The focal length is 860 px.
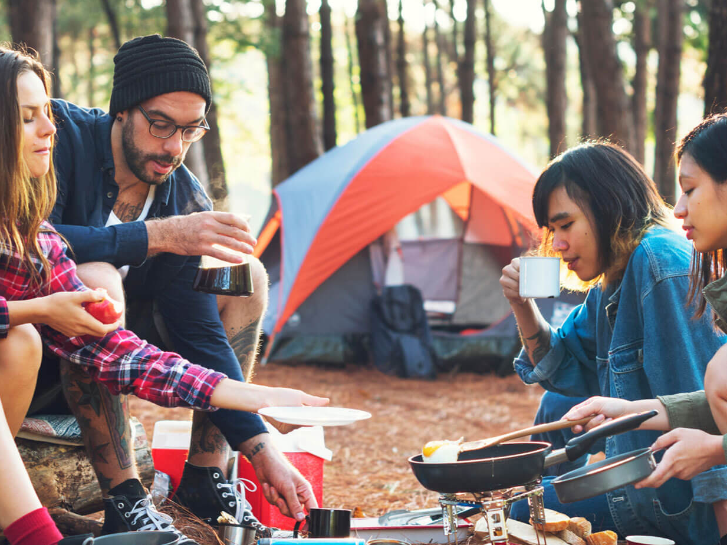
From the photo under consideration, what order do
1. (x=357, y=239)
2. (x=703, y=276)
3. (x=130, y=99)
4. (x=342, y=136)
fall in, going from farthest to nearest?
(x=342, y=136) > (x=357, y=239) > (x=130, y=99) > (x=703, y=276)

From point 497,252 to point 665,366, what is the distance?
17.8 feet

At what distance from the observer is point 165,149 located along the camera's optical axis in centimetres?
278

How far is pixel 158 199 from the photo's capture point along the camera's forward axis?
296 cm

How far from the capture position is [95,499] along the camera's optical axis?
281cm

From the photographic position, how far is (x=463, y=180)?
6.72m

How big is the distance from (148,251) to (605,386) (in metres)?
1.44

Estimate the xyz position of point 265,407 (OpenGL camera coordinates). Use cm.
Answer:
(-24, -33, -210)

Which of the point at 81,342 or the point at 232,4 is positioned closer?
the point at 81,342

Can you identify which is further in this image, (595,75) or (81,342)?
(595,75)

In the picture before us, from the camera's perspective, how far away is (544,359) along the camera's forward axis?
2.86 metres

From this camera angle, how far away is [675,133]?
910 cm

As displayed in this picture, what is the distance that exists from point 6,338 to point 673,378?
5.65 ft

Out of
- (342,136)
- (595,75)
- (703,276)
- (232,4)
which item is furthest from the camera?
(342,136)

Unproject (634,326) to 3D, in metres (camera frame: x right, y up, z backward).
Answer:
(0.78, -0.16, -2.47)

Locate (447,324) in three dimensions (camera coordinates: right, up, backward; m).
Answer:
(0.73, -0.45, -7.45)

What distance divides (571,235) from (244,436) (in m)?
1.14

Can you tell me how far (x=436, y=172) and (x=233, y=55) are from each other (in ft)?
27.7

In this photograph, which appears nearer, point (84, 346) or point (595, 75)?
point (84, 346)

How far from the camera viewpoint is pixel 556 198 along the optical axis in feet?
8.41

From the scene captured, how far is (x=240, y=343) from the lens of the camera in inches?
119

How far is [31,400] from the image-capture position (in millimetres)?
2356

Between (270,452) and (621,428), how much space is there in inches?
41.8
